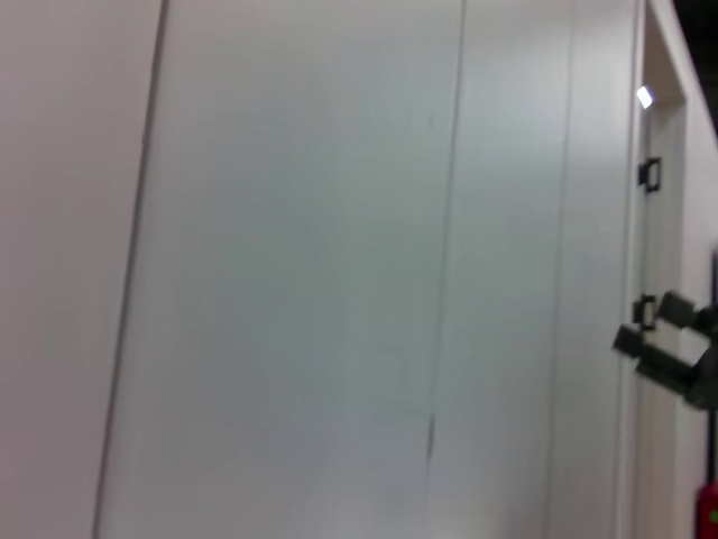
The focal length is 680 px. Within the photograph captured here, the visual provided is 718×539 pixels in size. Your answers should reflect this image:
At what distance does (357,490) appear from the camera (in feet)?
1.698

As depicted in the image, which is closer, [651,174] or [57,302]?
[57,302]

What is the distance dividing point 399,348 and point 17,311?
0.318m

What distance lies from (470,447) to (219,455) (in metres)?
0.332

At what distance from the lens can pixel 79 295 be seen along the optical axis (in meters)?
0.332

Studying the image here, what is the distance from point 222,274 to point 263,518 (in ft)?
0.523

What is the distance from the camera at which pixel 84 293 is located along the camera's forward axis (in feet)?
1.098

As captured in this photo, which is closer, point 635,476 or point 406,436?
point 406,436

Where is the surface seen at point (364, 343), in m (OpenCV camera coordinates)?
(0.010, 0.054, 0.519)

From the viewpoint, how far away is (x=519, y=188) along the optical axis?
755 mm

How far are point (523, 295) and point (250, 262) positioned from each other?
430mm

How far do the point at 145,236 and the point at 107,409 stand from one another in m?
0.091

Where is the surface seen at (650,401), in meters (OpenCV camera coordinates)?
(0.568, 0.246, 1.313)

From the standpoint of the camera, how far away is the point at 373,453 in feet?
1.748

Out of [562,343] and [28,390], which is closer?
[28,390]

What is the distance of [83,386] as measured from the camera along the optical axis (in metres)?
0.335

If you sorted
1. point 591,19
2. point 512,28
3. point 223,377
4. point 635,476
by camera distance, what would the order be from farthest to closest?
point 635,476 → point 591,19 → point 512,28 → point 223,377

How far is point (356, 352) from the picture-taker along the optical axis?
1.679 feet

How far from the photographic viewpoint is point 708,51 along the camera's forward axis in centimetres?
305.4

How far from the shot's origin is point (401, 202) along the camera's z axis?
1.838ft

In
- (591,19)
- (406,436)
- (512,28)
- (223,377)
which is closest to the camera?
(223,377)

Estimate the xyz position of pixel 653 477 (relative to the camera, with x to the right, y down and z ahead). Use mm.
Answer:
(568, 387, 1300)

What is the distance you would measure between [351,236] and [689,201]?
3.760 ft
